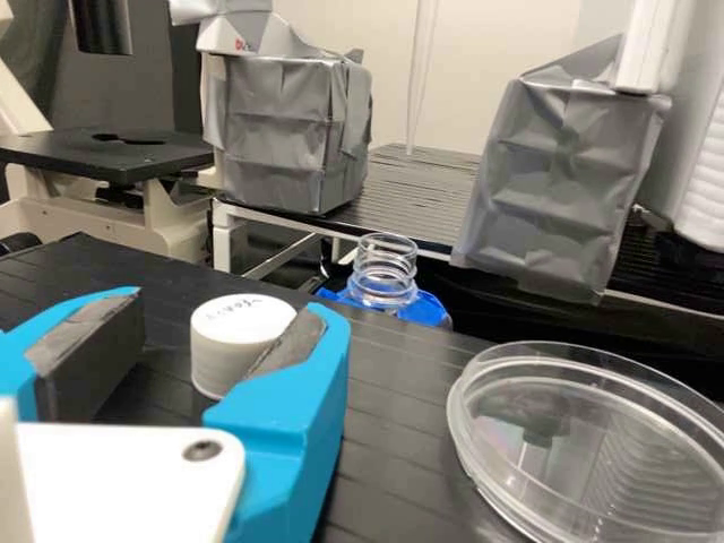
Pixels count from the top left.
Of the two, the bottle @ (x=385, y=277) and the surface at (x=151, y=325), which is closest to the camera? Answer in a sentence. The closer one is the surface at (x=151, y=325).
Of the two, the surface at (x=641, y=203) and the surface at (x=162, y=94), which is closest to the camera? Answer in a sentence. The closer one is the surface at (x=641, y=203).
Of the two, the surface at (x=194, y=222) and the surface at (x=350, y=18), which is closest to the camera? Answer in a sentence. The closer one is the surface at (x=194, y=222).
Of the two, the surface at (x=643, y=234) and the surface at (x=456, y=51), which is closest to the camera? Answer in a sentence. The closer one is the surface at (x=643, y=234).
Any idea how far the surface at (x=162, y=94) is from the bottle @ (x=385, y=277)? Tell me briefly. Estimated: 38.6 inches.
